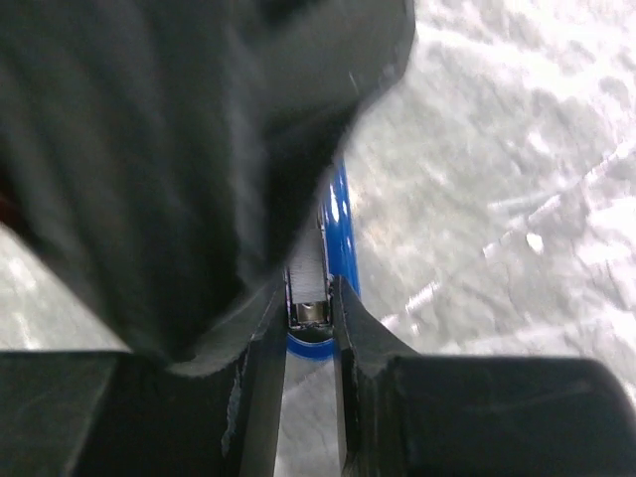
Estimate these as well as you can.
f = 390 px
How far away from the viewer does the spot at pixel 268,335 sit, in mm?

96 mm

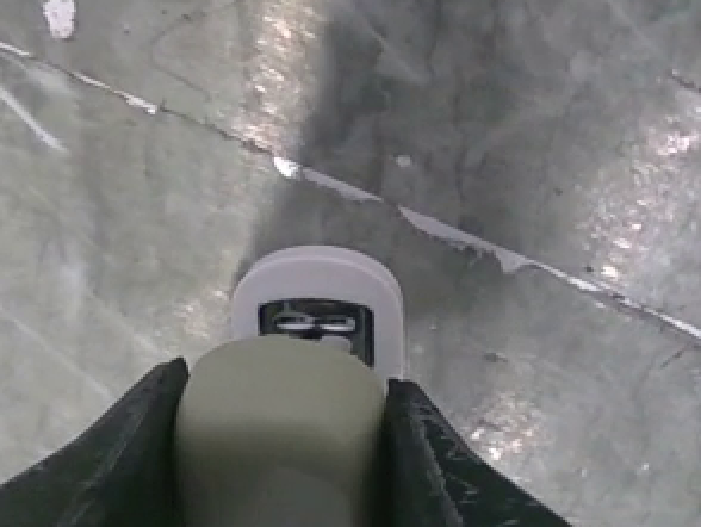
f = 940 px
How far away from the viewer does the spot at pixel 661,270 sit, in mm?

156 mm

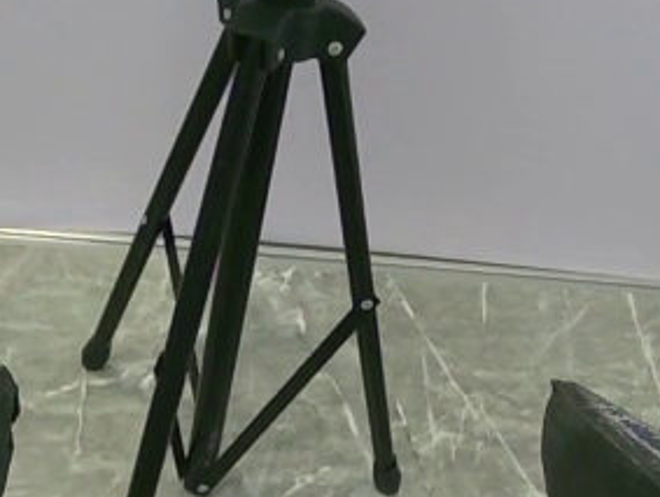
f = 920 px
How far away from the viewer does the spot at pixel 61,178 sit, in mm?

732 mm

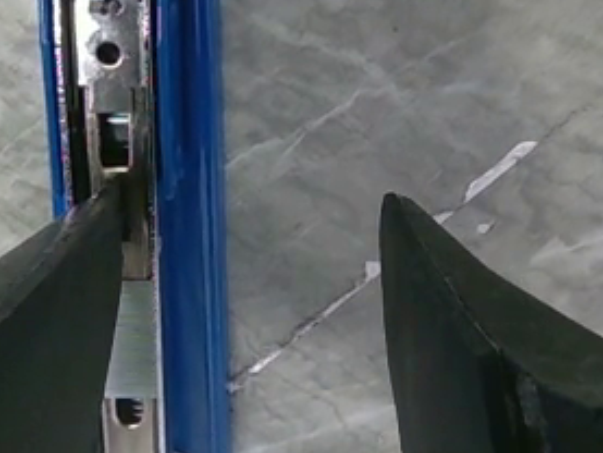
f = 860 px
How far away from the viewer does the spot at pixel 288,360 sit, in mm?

200 mm

